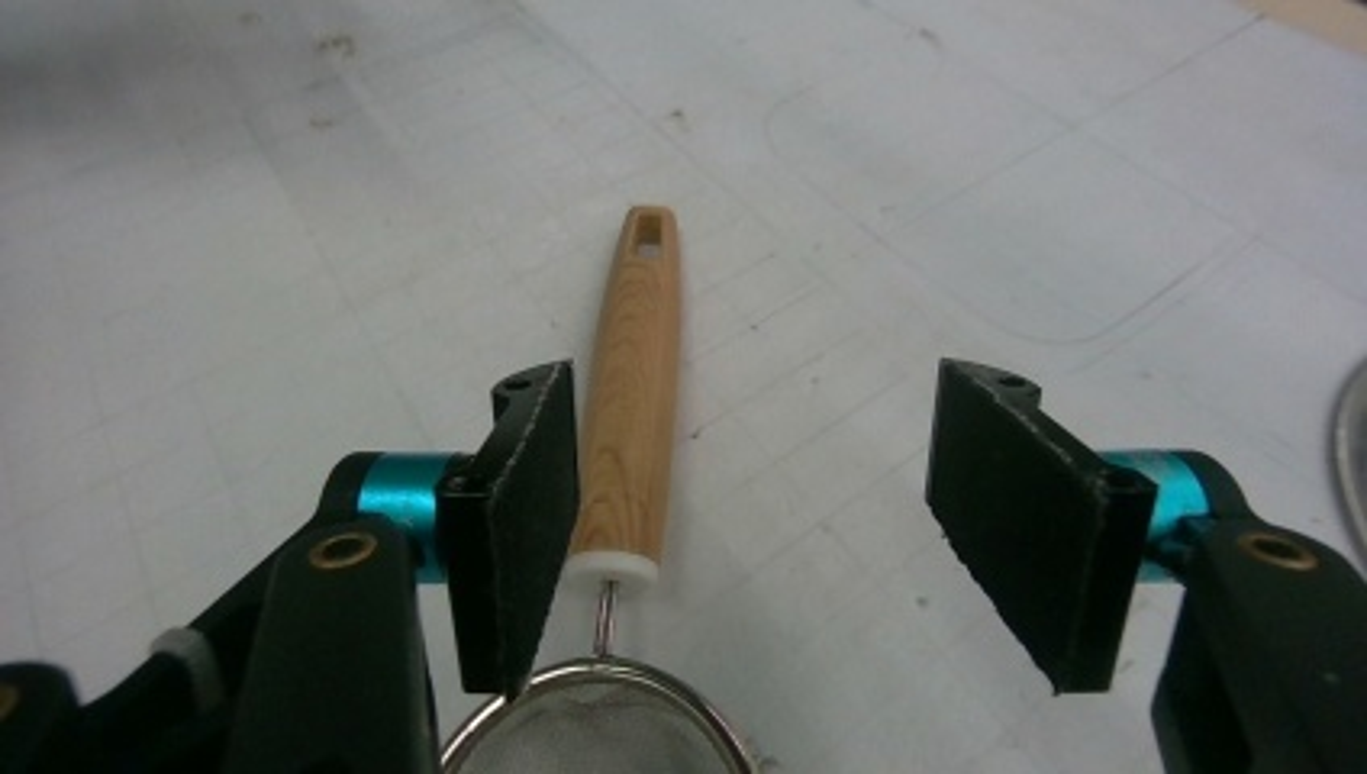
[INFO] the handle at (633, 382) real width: 2.2 cm
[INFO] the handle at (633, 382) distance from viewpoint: 17.9 cm
